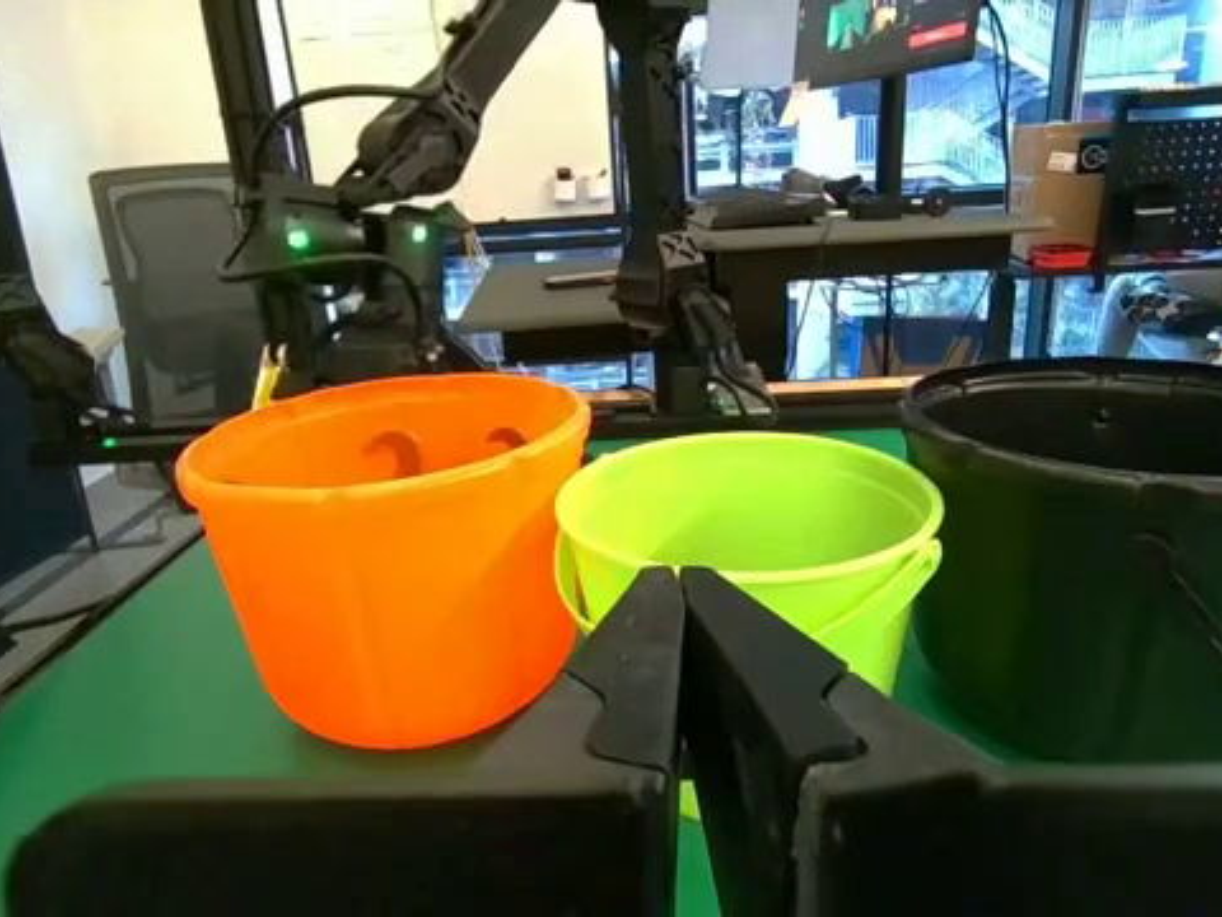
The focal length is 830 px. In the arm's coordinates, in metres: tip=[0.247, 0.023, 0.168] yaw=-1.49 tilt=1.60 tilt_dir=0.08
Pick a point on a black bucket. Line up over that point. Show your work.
Black bucket: at (1174, 492)
Where the gripper would land: below the image
Gap right in the image ≈ 0.160 m
Gap up in the image ≈ 0.139 m
Image right, in the arm's axes = (cos(yaw), sin(yaw)) = (cos(-1.49), sin(-1.49)) = (0.081, -0.997)
Image up, in the arm's axes = (-sin(yaw), cos(yaw)) = (0.997, 0.081)
Move = gap right · image right + gap up · image up = 0.160 · (0.081, -0.997) + 0.139 · (0.997, 0.081) = (0.152, -0.148) m
New position = tip + move = (0.247, 0.023) + (0.152, -0.148) = (0.399, -0.125) m
Length of the move = √(0.152² + (-0.148)²) = 0.212 m
Already lined up (within 0.02 m)? 0.212 ≥ 0.02, so no
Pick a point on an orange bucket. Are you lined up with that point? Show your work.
Orange bucket: at (372, 492)
Where the gripper would land: below the image
Gap right in the image ≈ -0.097 m
Gap up in the image ≈ 0.175 m
Image right, in the arm's axes = (cos(yaw), sin(yaw)) = (cos(-1.49), sin(-1.49)) = (0.081, -0.997)
Image up, in the arm's axes = (-sin(yaw), cos(yaw)) = (0.997, 0.081)
Move = gap right · image right + gap up · image up = -0.097 · (0.081, -0.997) + 0.175 · (0.997, 0.081) = (0.167, 0.111) m
New position = tip + move = (0.247, 0.023) + (0.167, 0.111) = (0.414, 0.134) m
Length of the move = √(0.167² + 0.111²) = 0.201 m
Lined up (within 0.02 m)? 0.201 ≥ 0.02, so no
